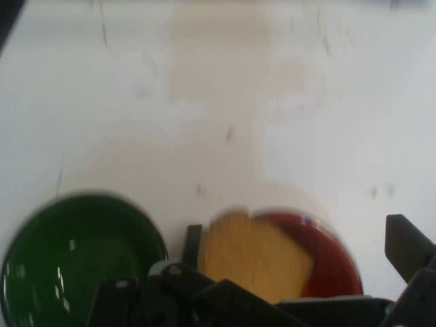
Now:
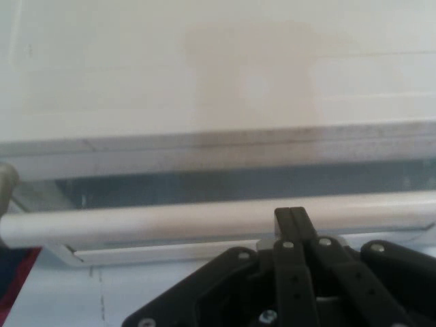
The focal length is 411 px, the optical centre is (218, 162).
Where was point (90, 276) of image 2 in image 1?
[91, 7]
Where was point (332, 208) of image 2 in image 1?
out of view
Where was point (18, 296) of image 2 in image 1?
[19, 20]
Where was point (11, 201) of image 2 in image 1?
out of view
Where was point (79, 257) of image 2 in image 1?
out of view
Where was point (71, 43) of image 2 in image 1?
out of view
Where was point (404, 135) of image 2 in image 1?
out of view
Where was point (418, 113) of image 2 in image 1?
out of view
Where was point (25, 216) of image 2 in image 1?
out of view
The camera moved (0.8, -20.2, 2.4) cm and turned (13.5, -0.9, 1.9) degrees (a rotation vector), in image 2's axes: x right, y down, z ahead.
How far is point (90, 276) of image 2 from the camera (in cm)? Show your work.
In image 1: (91, 7)
Lens distortion: small
Without the rotation = (91, 7) rotated by (-13.5, 0.9, -1.9) degrees = (102, 115)
Shift in y = 115 - 276 = -161 px
Pixels from centre = 115 - 162 = -47 px
Depth = (focal length × move down - pixels from centre × move ahead) / shift = (411 × (-20.2) - (-47) × 2.4) / (-161) = (-8302.2 - (-112.8)) / (-161) = -8189.4 / (-161) = 50.9 cm
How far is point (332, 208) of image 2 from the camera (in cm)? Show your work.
In image 1: out of view, so can't triangulate
Depth by eye ≈ 25.2 cm
